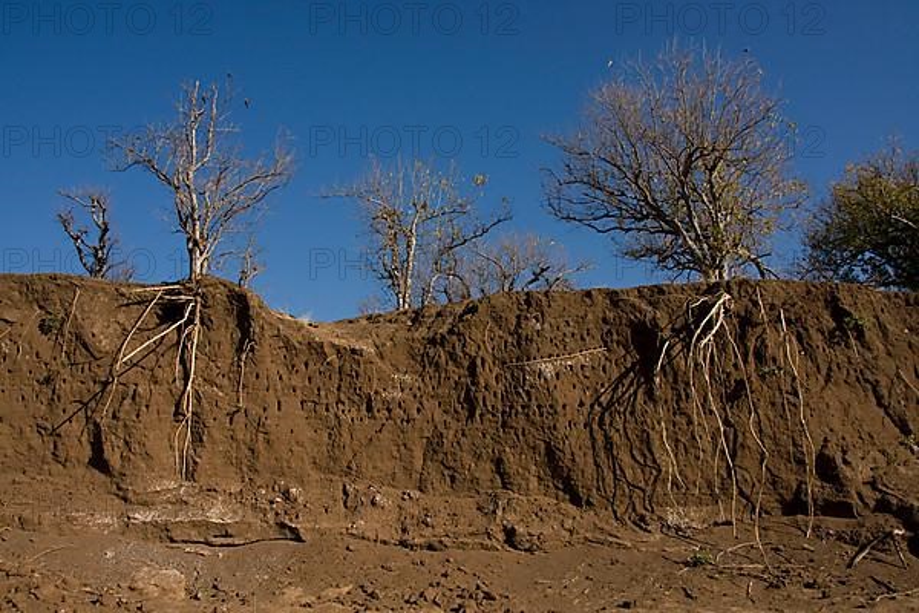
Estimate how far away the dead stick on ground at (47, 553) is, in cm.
672.7
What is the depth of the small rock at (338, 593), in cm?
676.4
